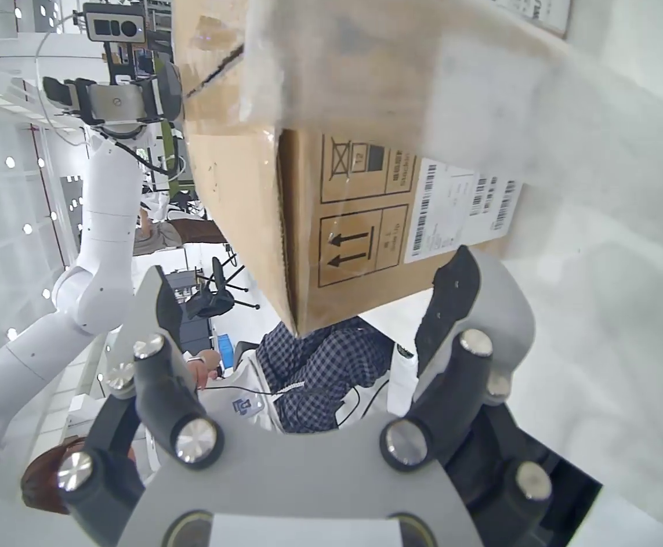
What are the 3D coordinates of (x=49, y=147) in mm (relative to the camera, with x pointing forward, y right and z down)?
(4601, -5583, -2450)

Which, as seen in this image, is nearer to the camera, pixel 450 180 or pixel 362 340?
pixel 450 180

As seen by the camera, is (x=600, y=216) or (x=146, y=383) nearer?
(x=146, y=383)

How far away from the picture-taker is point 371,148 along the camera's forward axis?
102 millimetres

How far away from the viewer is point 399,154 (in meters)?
0.11

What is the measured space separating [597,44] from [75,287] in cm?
65.4

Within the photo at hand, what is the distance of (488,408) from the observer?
0.08m

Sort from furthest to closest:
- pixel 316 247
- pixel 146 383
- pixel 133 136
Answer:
pixel 133 136, pixel 316 247, pixel 146 383

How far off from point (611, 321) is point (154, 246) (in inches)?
118.95

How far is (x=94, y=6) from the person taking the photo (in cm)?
24.0

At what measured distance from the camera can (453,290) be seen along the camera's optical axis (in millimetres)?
95

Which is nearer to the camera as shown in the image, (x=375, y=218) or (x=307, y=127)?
(x=307, y=127)

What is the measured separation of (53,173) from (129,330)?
295.25 inches

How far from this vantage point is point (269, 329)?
2.81 metres

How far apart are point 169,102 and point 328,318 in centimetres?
31.1

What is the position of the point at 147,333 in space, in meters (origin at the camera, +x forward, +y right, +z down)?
(0.083, -0.058, 0.019)

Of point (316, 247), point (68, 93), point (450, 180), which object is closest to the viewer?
point (316, 247)

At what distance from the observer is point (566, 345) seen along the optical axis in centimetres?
18.0

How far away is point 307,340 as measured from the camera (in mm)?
891

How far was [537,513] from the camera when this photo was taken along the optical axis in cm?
5.9

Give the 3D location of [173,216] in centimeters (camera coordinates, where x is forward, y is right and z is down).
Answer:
(310.7, -188.8, -67.8)

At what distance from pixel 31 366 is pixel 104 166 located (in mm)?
328

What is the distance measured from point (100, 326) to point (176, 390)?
53.2 cm
